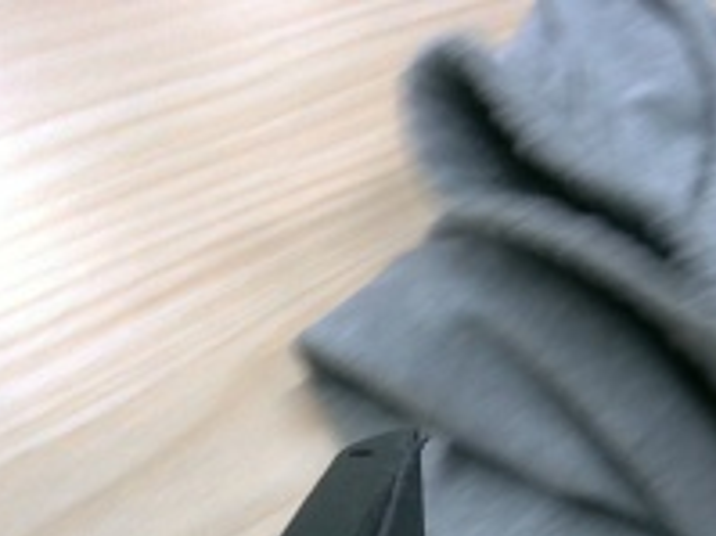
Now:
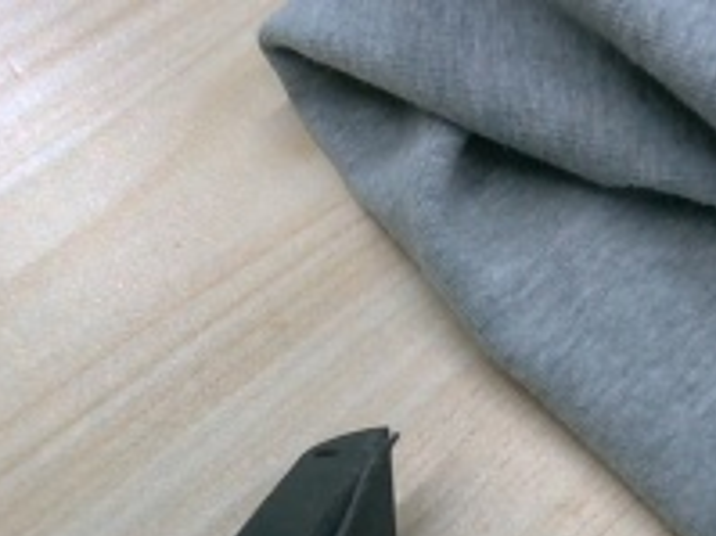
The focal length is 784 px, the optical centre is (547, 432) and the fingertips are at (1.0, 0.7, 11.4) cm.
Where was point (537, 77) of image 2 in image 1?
[510, 410]
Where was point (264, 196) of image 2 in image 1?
[281, 458]
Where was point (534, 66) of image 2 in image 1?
[509, 402]
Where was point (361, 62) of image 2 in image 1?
[377, 383]
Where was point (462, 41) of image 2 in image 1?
[457, 375]
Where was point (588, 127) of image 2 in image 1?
[545, 449]
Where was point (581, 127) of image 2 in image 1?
[539, 448]
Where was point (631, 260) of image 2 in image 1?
out of view
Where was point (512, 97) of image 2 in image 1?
[490, 422]
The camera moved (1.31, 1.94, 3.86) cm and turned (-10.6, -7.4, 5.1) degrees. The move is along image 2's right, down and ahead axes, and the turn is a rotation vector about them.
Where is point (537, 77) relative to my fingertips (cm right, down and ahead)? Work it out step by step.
Same point in image 1: (510, 410)
Lens distortion: small
With the camera's turn undone = (510, 410) rotated by (10.6, 7.4, -5.1) degrees = (603, 261)
Disparity in y = 261 - 77 = 184 px
Pixels from centre = 261 - 432 = -171 px
Depth = (focal length * move down - pixels from centre * move ahead) / disparity = (784 * 1.94 - (-171) * 3.86) / 184 = (1520.96 - (-660.06)) / 184 = 2181.02 / 184 = 11.9 cm
Right of the camera = (x - centre x) * depth / focal length = (537 - 547) * 11.9 / 784 = -0.2 cm
Down from the camera = (y - centre y) * depth / focal length = (77 - 432) * 11.9 / 784 = -5.4 cm
Offset = (right, down, depth) - fingertips = (-0.2, -5.4, 11.9) - (1.0, 0.7, 11.4) = (-1.2, -6.1, 0.5) cm
Is that point where the fingertips would close? no
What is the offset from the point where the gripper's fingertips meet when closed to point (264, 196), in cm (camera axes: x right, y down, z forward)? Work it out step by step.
Same point in image 1: (281, 458)
Lens distortion: small
With the camera's turn undone = (281, 458) rotated by (10.6, 7.4, -5.1) degrees = (385, 332)
Disparity in y = 332 - 196 = 136 px
Pixels from centre = 332 - 432 = -100 px
Depth = (focal length * move down - pixels from centre * move ahead) / disparity = (784 * 1.94 - (-100) * 3.86) / 136 = (1520.96 - (-386)) / 136 = 1906.96 / 136 = 14.0 cm
Right of the camera = (x - centre x) * depth / focal length = (264 - 547) * 14.0 / 784 = -5.1 cm
Down from the camera = (y - centre y) * depth / focal length = (196 - 432) * 14.0 / 784 = -4.2 cm
Offset = (right, down, depth) - fingertips = (-5.1, -4.2, 14.0) - (1.0, 0.7, 11.4) = (-6.1, -4.9, 2.6) cm
Is that point where the fingertips would close? no
